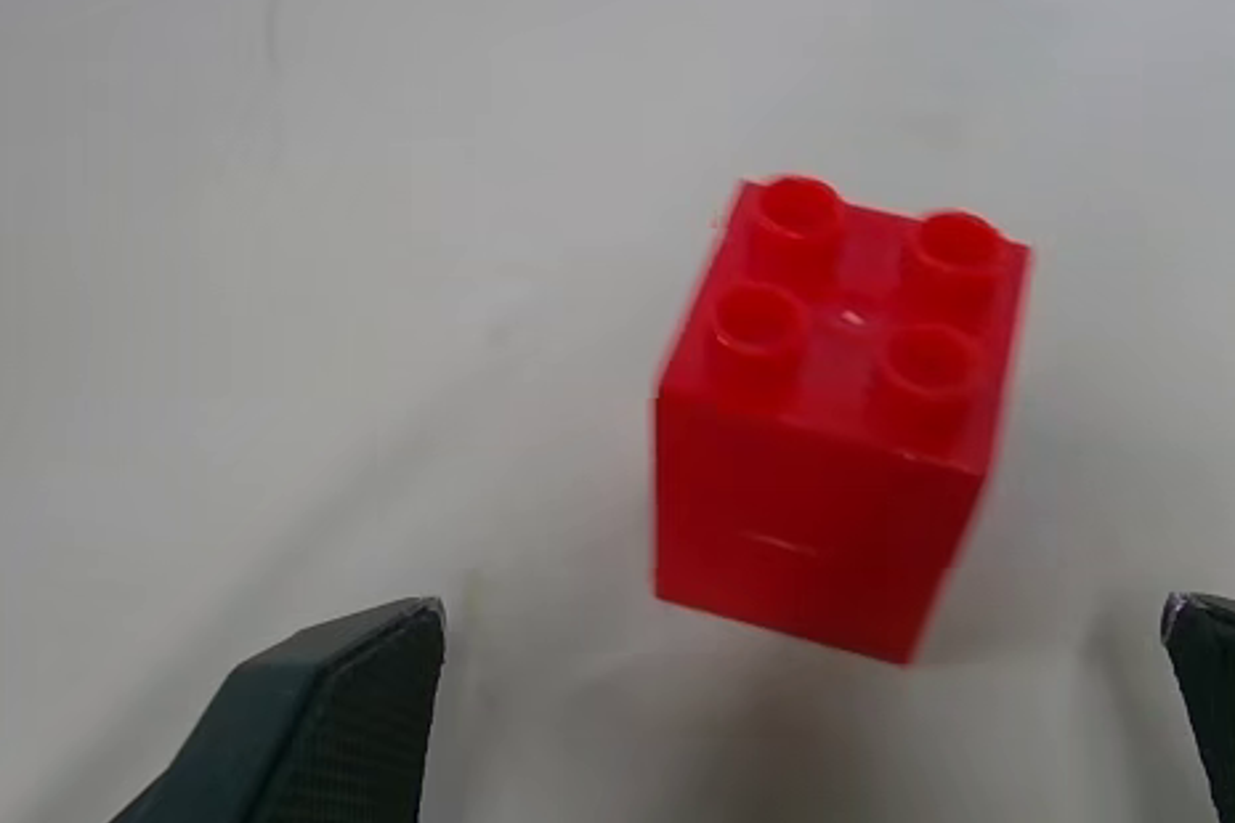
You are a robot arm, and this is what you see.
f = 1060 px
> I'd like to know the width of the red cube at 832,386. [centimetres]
3.0 centimetres.
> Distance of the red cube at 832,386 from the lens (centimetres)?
9.7 centimetres.
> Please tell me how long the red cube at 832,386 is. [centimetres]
4.6 centimetres.
